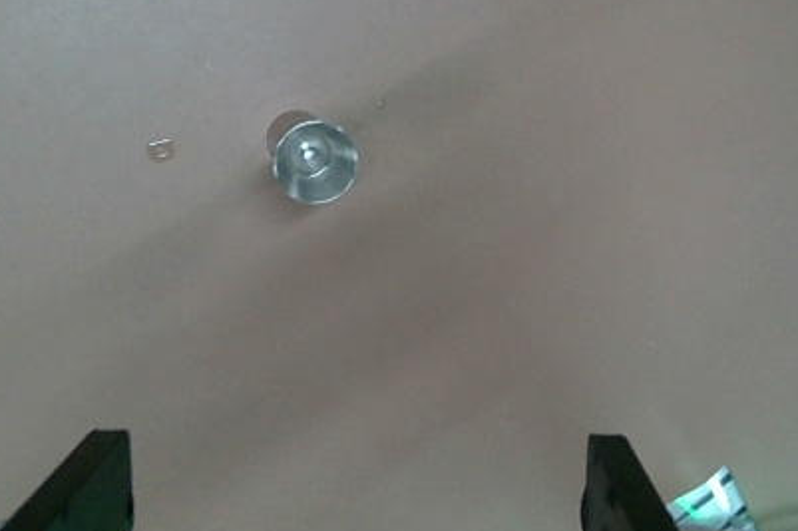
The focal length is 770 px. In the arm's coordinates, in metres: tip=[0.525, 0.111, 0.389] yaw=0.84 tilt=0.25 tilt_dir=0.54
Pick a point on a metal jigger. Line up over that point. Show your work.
Metal jigger: at (317, 158)
Spot straight below the gripper: (264, 159)
Error right in the image ≈ 0.026 m
Error up in the image ≈ 0.016 m
Image right, in the arm's axes = (cos(yaw), sin(yaw)) = (cos(0.84), sin(0.84)) = (0.667, 0.745)
Image up, in the arm's axes = (-sin(yaw), cos(yaw)) = (-0.745, 0.667)
Move = error right · image right + error up · image up = 0.026 · (0.667, 0.745) + 0.016 · (-0.745, 0.667) = (0.005, 0.030) m
Goal = tip + move = (0.525, 0.111) + (0.005, 0.030) = (0.530, 0.141) m
Length of the move = √(0.005² + 0.030²) = 0.030 m
Lined up before the move (within 0.02 m)? 0.030 ≥ 0.02, so no
